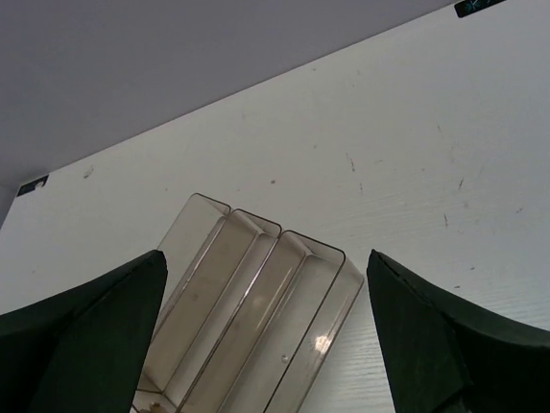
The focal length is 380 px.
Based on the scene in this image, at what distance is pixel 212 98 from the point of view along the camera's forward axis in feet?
2.23

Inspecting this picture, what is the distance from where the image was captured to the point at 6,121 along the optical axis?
2.458ft

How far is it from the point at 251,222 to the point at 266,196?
2.35 inches

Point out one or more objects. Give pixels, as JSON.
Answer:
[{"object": "clear tray", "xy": [253, 299]}]

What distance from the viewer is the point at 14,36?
1.944ft

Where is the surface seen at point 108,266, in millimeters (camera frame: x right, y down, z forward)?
(-264, 96, 598)

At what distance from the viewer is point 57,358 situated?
0.250 ft

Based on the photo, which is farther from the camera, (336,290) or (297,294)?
(297,294)

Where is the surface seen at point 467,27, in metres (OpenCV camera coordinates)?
(0.248, -0.230, 0.480)

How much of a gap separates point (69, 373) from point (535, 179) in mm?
397

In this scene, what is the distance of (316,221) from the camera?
44.5cm

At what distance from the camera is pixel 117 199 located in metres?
0.68

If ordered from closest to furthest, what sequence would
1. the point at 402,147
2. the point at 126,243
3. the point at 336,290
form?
the point at 336,290 → the point at 402,147 → the point at 126,243

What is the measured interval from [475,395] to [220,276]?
42.4cm

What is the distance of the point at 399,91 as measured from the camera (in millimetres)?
482

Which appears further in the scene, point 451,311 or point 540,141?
point 540,141

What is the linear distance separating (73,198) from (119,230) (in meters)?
0.20

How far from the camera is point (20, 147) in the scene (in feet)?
2.66
